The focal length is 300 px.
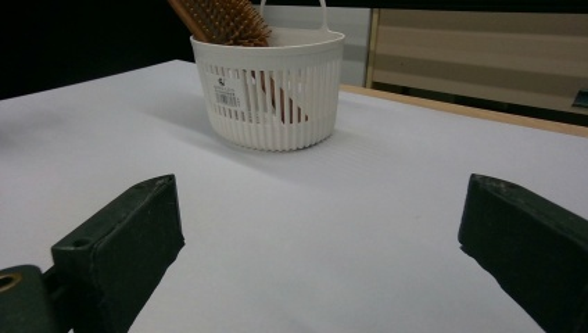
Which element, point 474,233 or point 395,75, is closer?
point 474,233

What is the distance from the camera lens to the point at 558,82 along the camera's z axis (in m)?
1.09

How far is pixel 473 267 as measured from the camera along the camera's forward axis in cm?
18.2

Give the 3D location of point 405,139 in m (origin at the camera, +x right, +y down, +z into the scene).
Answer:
(0.122, -0.029, 0.328)

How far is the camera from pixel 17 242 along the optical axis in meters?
0.21

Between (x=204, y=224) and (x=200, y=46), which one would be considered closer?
(x=204, y=224)

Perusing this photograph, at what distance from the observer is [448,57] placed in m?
1.26

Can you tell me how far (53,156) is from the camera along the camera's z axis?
310 mm

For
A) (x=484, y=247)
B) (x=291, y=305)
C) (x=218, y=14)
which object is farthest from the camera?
(x=218, y=14)

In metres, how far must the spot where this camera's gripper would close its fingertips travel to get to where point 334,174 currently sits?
0.16

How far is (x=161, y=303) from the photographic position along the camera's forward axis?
0.17 metres

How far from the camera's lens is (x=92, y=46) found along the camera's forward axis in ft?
2.76

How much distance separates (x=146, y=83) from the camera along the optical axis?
0.53 metres

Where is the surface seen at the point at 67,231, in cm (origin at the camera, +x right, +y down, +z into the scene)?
(-16.3, 4.7, 21.5)

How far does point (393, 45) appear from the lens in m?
1.37

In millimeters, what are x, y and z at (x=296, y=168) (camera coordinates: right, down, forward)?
(3, 2, 281)

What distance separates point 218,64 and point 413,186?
7.85 inches

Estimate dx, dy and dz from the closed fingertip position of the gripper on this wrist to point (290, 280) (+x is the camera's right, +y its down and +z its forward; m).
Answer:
(-0.010, 0.061, 0.064)

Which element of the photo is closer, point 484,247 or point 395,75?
point 484,247

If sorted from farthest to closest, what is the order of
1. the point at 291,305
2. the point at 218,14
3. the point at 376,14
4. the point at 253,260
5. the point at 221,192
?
the point at 376,14, the point at 218,14, the point at 221,192, the point at 253,260, the point at 291,305

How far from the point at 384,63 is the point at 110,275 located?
1543mm

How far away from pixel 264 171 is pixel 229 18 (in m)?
0.16

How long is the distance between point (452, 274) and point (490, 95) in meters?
1.34

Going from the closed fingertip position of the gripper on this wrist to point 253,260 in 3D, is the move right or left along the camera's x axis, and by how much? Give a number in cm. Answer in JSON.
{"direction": "left", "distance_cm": 3.4}

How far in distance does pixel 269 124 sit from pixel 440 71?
1.27m

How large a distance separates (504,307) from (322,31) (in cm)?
27.7

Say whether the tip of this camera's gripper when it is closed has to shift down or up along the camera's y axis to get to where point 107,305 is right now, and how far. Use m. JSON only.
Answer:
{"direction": "down", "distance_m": 0.021}
